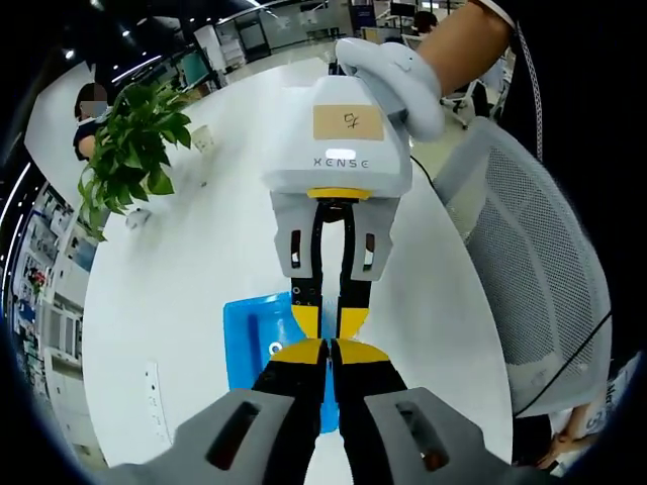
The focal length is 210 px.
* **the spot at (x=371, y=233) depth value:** 6 inches.
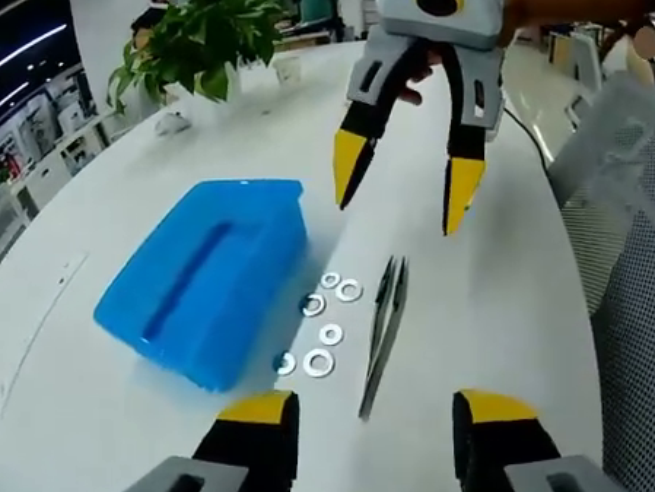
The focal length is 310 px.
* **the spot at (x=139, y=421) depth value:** 7 inches.
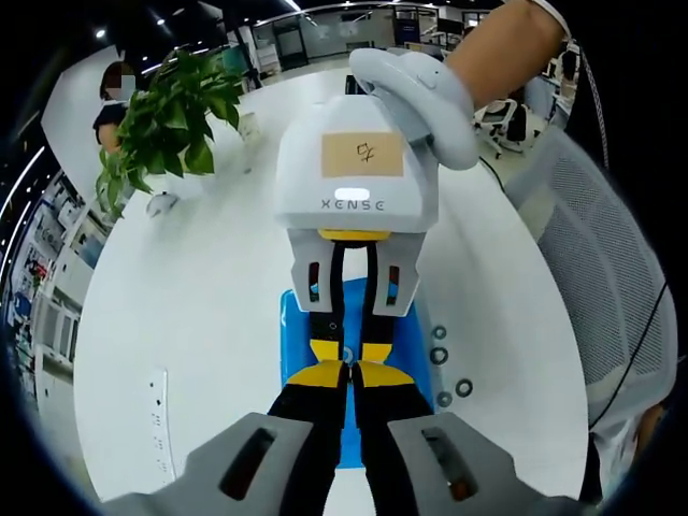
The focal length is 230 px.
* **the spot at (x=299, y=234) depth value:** 5 inches.
